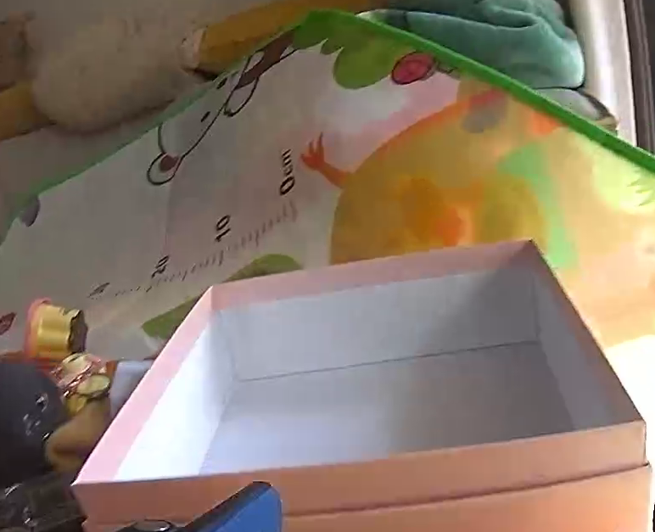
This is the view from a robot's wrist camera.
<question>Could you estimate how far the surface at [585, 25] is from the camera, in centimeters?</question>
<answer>70.9 cm</answer>
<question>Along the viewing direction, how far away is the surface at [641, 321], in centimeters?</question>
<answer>33.7 cm</answer>
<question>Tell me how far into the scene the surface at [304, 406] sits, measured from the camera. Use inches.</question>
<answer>14.0 in</answer>
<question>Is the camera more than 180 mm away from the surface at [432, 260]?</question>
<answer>yes</answer>
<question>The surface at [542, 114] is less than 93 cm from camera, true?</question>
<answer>yes</answer>
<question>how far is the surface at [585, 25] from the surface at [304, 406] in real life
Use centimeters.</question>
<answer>61.6 cm</answer>
